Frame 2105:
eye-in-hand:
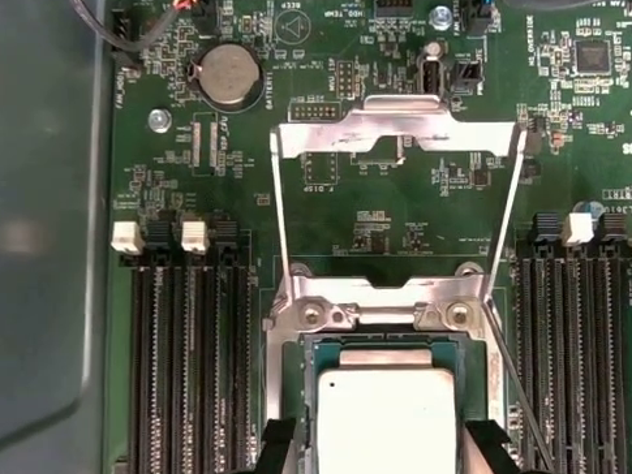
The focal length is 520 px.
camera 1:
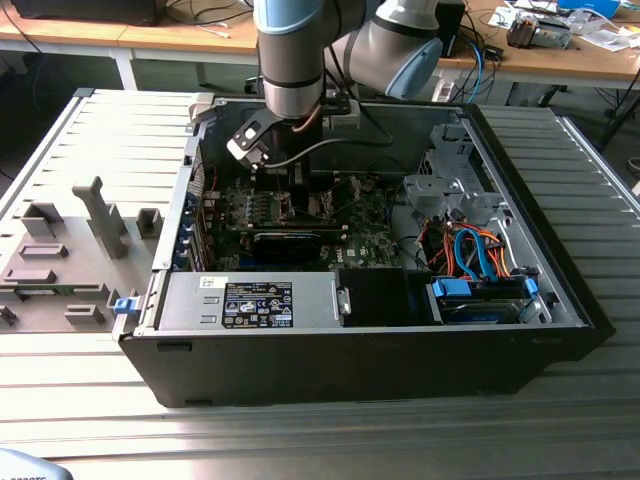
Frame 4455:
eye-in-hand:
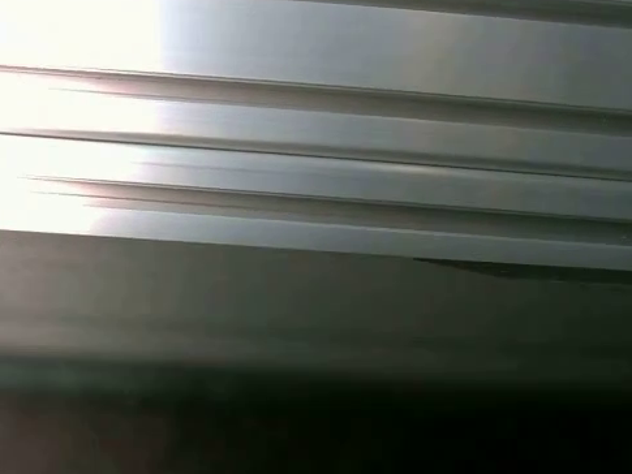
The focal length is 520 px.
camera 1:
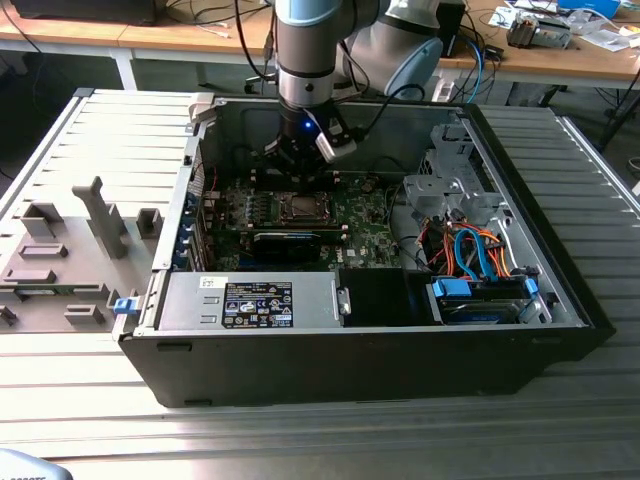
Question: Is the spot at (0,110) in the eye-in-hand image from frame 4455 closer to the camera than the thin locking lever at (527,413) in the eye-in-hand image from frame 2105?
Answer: No.

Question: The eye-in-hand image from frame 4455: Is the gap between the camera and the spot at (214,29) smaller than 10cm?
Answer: No.

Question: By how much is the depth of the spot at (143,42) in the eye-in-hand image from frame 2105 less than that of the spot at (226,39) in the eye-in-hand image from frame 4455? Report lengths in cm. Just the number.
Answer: 2.5

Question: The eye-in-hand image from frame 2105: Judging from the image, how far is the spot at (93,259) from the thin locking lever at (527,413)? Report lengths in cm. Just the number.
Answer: 14.7

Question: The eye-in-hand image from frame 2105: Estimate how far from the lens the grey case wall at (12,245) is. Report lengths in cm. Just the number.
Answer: 13.1

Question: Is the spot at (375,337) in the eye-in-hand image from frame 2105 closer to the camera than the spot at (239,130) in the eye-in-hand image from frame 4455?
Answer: Yes.

